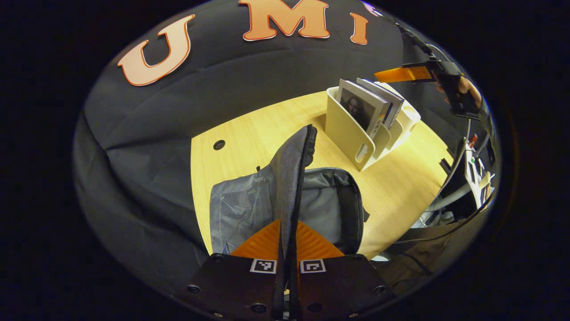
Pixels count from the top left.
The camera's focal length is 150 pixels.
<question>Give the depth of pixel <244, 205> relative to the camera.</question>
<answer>33.9 centimeters</answer>
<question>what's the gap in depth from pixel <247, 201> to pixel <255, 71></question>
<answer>9.5 centimeters</answer>
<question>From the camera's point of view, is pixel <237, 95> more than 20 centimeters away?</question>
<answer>yes</answer>
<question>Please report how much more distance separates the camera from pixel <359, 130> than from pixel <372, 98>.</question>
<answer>5.8 centimeters</answer>
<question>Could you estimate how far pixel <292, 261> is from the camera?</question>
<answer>6.8 centimeters</answer>
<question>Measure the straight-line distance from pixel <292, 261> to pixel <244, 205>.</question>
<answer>29.6 centimeters</answer>
